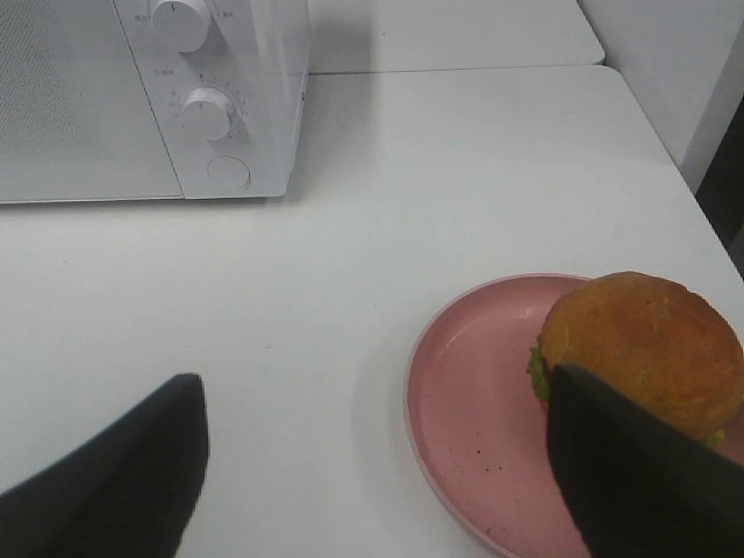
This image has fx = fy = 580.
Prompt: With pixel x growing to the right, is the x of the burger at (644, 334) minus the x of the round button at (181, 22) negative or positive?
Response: Positive

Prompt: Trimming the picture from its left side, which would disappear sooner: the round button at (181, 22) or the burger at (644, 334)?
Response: The round button

